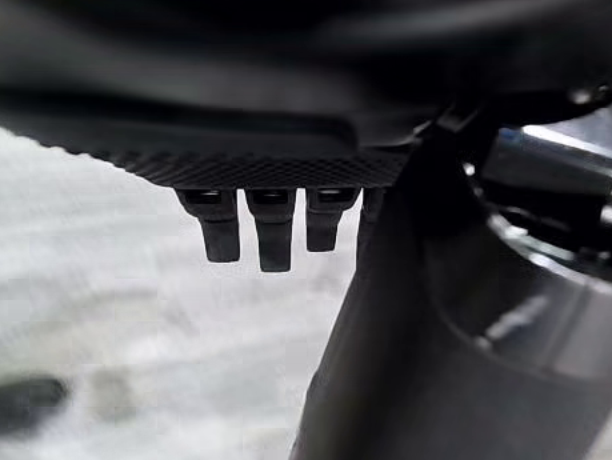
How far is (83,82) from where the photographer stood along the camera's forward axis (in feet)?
0.190

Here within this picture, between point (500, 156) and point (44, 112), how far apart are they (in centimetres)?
6.8

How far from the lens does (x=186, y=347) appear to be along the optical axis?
546mm

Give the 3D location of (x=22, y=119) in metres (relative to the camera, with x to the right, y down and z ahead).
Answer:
(-0.045, -0.018, 0.064)

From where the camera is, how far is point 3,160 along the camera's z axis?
1.716 ft

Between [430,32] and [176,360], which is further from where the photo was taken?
[176,360]

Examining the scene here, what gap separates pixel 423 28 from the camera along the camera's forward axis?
4.8 centimetres

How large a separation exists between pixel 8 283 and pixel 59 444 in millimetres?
205

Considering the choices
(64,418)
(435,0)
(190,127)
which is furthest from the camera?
(64,418)

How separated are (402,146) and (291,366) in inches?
21.94

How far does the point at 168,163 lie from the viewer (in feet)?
0.281

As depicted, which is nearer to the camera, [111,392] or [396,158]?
[396,158]

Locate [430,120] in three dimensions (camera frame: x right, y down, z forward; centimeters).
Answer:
(1.9, -1.6, 6.1)

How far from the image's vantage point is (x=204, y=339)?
0.556 metres

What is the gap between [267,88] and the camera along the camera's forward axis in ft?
0.192

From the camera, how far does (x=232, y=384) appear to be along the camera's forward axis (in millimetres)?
556

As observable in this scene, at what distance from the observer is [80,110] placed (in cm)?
6.3

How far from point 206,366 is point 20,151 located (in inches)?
14.75

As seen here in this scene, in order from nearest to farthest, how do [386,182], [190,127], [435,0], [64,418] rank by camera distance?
1. [435,0]
2. [190,127]
3. [386,182]
4. [64,418]

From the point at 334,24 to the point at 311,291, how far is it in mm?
579

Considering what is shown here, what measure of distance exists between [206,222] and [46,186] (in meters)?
0.477

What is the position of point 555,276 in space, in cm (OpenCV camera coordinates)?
(3.0, 0.6, 4.9)
